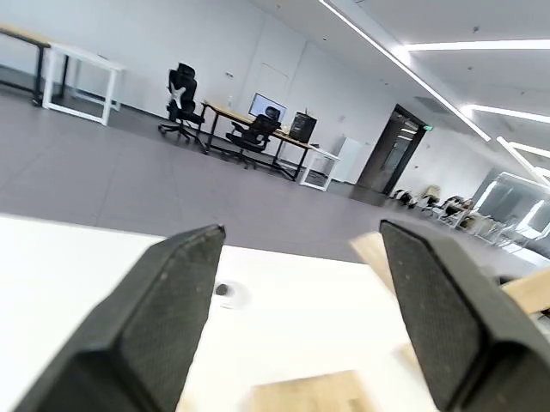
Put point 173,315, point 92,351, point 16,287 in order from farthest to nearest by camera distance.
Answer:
point 16,287 > point 173,315 > point 92,351

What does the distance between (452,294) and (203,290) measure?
0.070m

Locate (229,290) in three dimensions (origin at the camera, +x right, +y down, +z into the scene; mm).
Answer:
(-99, 115, 414)

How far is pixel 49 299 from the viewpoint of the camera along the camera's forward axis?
0.279 m

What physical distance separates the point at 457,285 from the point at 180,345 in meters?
0.070

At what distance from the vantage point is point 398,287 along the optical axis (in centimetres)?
8.4

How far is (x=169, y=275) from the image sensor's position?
0.210ft

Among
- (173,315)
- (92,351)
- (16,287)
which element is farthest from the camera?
(16,287)

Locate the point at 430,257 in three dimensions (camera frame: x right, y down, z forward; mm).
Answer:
(35, 10, 66)

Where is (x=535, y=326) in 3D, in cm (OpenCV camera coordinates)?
(4.8, 2.1, 5.0)

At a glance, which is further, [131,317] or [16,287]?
[16,287]

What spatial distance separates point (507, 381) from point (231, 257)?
1.581 feet

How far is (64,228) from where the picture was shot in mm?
377

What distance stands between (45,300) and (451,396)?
37.1cm

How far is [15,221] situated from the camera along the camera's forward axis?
1.138ft

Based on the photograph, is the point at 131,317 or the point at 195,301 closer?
the point at 131,317

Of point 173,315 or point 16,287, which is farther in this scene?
point 16,287

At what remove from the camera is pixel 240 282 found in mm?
445

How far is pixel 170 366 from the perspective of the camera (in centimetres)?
6.4

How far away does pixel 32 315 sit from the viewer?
25.6 centimetres

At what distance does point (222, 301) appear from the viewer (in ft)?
1.265
